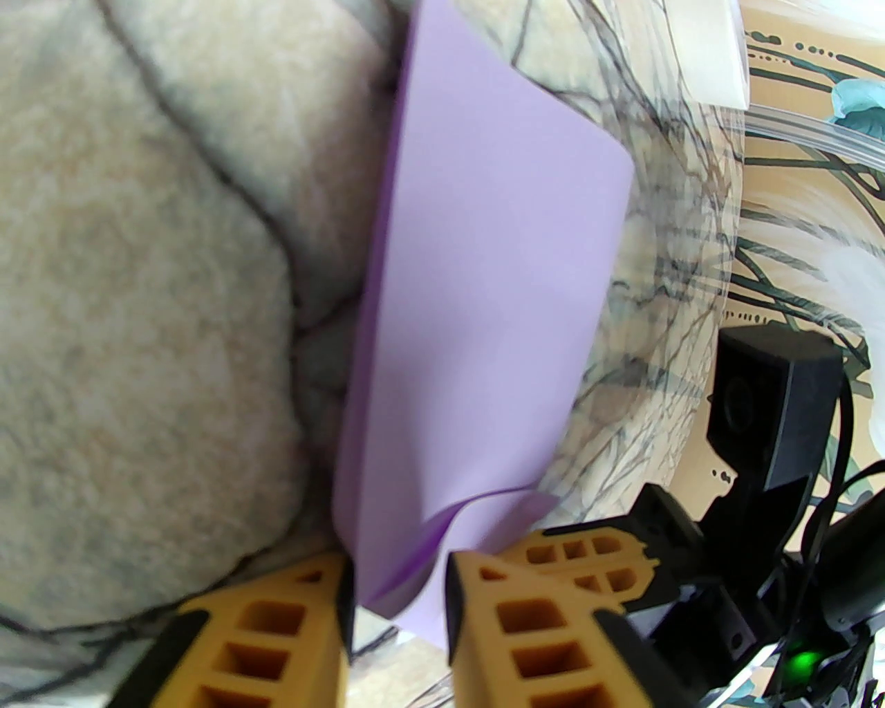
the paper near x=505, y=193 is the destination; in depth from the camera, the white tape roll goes closer
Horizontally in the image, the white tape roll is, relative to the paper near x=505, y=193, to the right.
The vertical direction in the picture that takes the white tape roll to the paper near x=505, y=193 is down.
